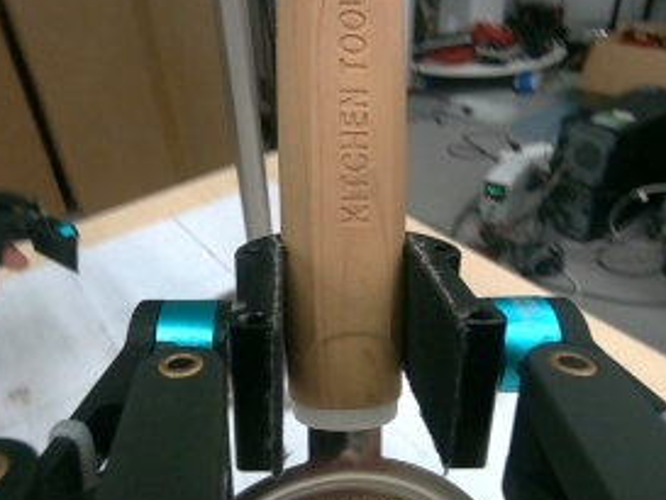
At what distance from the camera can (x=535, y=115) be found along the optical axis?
250.6 cm

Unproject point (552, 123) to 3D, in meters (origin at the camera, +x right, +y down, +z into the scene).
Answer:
(0.957, -0.557, 2.426)

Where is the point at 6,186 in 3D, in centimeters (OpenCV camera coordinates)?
(-113.8, -22.2, 175.1)

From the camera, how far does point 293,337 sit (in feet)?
0.327

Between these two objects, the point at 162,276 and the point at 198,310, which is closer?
the point at 198,310

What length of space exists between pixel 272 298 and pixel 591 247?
5.677 ft

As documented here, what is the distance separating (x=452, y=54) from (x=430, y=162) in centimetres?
93.5

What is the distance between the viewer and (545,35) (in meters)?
2.909

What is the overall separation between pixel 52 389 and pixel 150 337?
0.377 metres

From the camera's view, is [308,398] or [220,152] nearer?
[308,398]

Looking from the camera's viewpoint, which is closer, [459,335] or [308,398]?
[459,335]

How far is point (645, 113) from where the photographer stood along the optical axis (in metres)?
1.516

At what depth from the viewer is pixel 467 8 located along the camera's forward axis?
9.277ft

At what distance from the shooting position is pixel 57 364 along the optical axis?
0.411m

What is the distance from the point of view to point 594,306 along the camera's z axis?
1.424 meters

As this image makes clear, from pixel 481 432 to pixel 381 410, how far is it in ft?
0.070

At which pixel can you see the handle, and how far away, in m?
(340, 189), 0.095 m

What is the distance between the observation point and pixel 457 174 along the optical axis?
2.075 m
